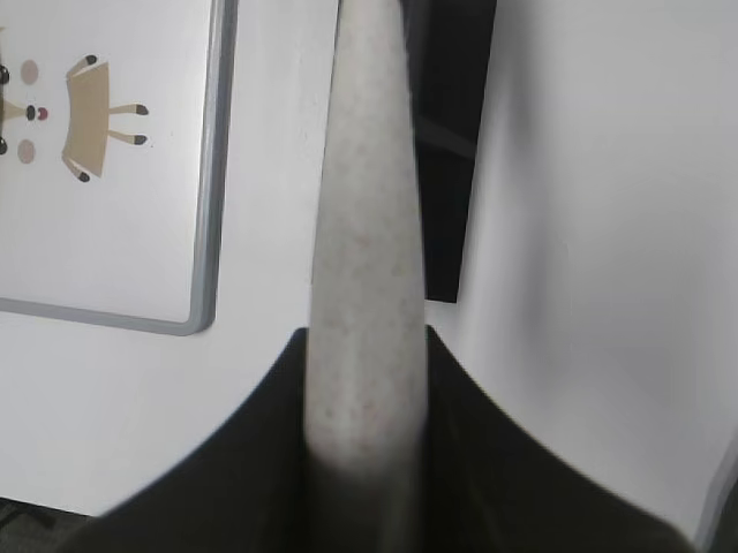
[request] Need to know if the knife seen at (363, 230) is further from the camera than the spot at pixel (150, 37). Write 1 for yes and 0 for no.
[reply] 0
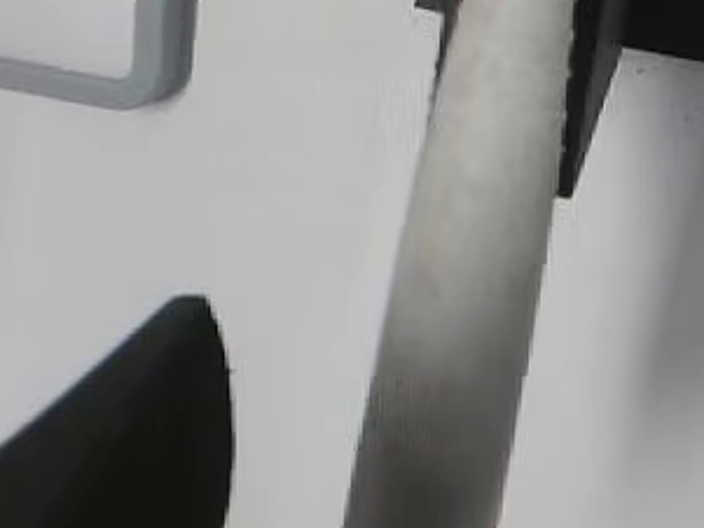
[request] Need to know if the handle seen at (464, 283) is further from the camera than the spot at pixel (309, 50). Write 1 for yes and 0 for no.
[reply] 0
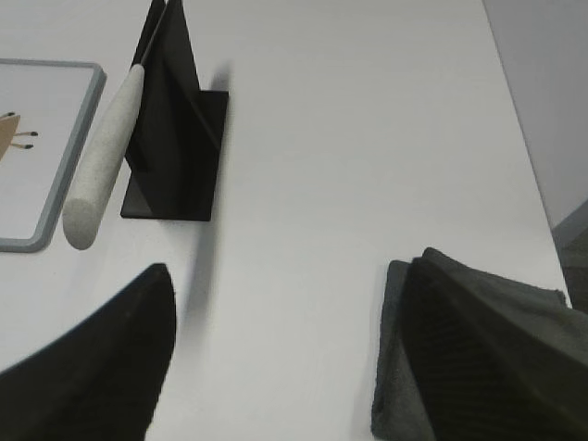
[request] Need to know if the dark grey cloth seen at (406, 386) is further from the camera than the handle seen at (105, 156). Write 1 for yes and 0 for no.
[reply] 1
